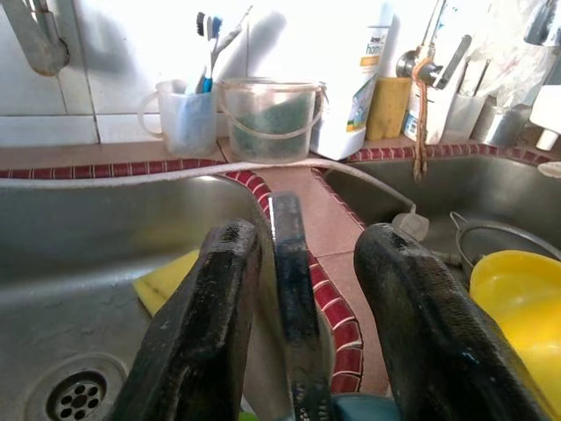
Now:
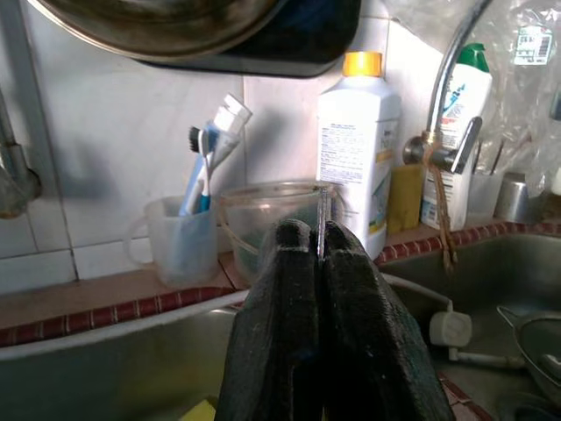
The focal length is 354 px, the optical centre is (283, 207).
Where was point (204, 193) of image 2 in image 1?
[207, 76]
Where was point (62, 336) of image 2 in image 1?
[90, 178]
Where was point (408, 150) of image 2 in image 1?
[401, 64]
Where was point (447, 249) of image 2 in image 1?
[419, 159]
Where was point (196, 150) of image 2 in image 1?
[202, 33]
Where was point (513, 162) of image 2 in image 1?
[496, 85]
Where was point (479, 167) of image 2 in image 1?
[463, 87]
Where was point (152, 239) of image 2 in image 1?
[161, 114]
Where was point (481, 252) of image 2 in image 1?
[451, 166]
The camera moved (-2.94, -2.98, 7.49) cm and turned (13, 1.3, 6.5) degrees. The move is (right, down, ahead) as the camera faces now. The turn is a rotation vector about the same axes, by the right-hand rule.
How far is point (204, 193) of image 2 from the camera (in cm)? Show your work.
Same point in image 1: (207, 76)
Lens distortion: small
Corrected for the turn = (207, 76) rotated by (-13, -1.3, -6.5) degrees = (193, 170)
Shift in y = 170 - 193 = -23 px
Pixels from centre = 170 - 207 = -37 px
Depth = (focal length · move down - pixels from centre · move ahead) / shift = (354 · (-2.98) - (-37) · 7.49) / (-23) = (-1054.92 - (-277.13)) / (-23) = -777.79 / (-23) = 33.8 cm
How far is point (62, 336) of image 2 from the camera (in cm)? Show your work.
Same point in image 1: (90, 178)
Lens distortion: small
Corrected for the turn = (90, 178) rotated by (-13, -1.3, -6.5) degrees = (79, 282)
Shift in y = 282 - 336 = -54 px
Pixels from centre = 282 - 207 = 75 px
Depth = (focal length · move down - pixels from centre · move ahead) / shift = (354 · (-2.98) - 75 · 7.49) / (-54) = (-1054.92 - 561.75) / (-54) = -1616.67 / (-54) = 29.9 cm
